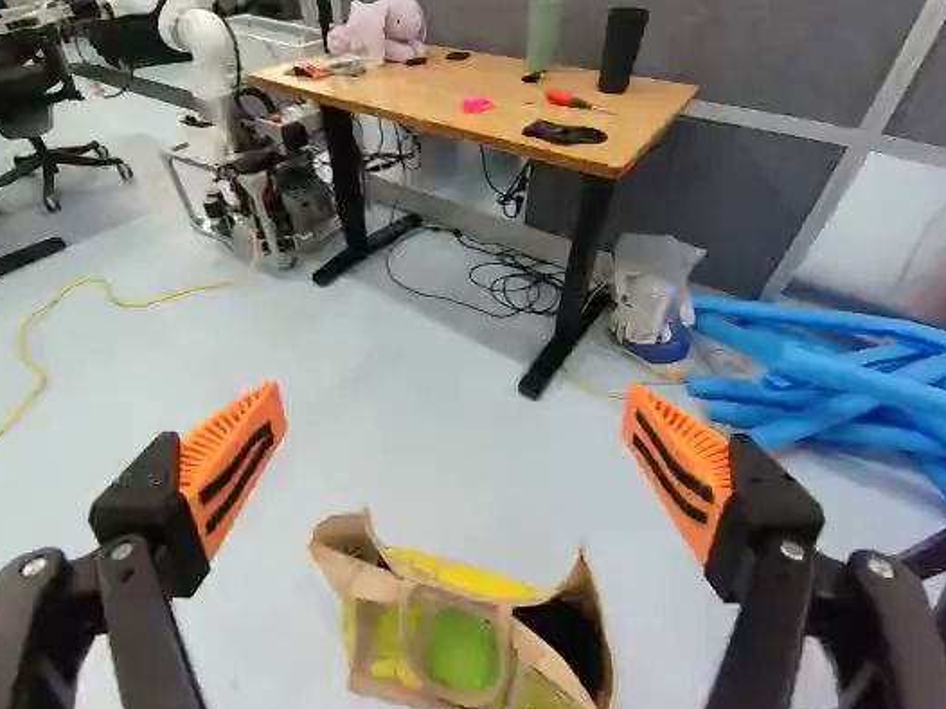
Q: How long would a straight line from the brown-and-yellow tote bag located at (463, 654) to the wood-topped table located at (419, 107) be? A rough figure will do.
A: Around 41in, point to point.
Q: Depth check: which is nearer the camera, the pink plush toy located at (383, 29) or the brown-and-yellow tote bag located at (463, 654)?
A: The brown-and-yellow tote bag, it seems.
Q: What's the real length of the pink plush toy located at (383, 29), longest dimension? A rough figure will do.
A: Looks like 10in.
